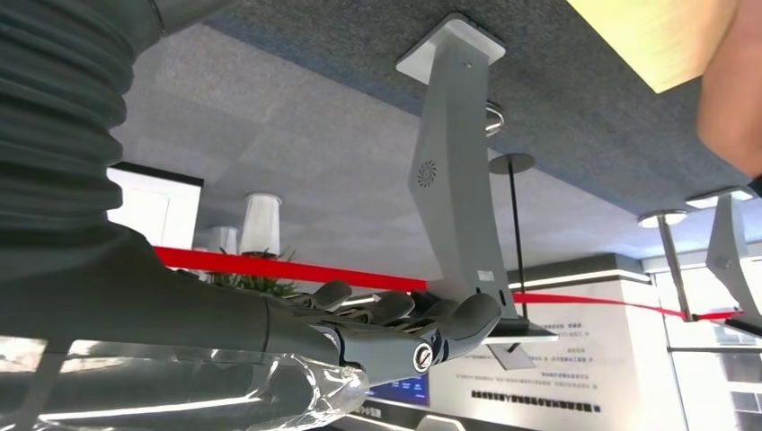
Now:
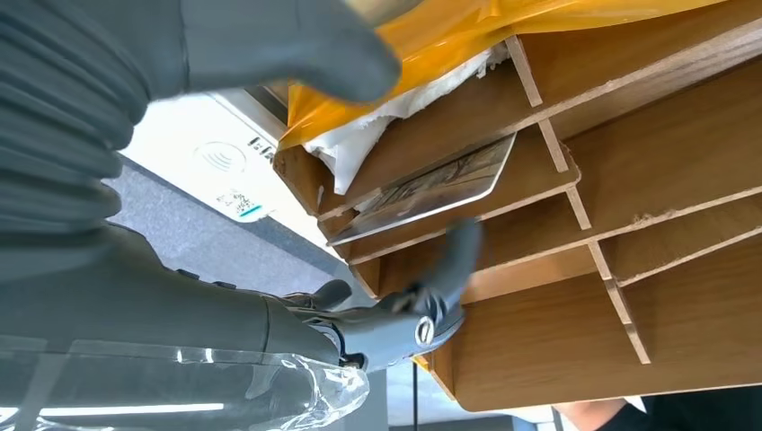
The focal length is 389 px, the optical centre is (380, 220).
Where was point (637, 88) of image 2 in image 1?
out of view
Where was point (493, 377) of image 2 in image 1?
out of view
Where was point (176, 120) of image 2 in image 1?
out of view
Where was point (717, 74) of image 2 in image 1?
out of view
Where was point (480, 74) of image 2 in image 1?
out of view
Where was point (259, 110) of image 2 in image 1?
out of view
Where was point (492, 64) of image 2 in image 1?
out of view
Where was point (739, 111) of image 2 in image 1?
out of view
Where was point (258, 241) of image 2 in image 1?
[340, 88]
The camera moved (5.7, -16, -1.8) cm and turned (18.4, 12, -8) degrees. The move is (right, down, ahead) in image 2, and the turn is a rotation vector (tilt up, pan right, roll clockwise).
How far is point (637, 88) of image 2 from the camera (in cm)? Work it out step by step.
Same point in image 1: out of view, so can't triangulate
Estimated depth ≈ 14.9 cm
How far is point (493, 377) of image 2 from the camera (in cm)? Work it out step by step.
Same point in image 1: out of view, so can't triangulate
Estimated depth ≈ 20.4 cm
